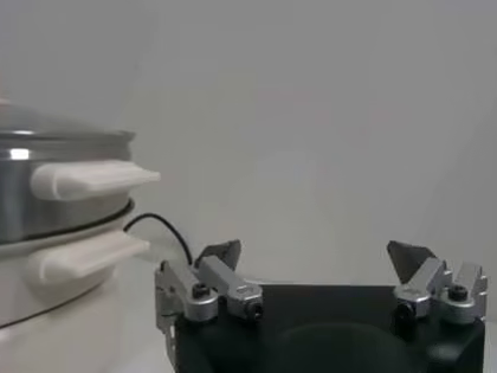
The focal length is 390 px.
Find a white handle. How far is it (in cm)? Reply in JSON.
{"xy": [63, 181], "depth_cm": 25.1}
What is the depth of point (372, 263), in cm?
55.4
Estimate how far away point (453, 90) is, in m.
0.511
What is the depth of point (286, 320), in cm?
14.1
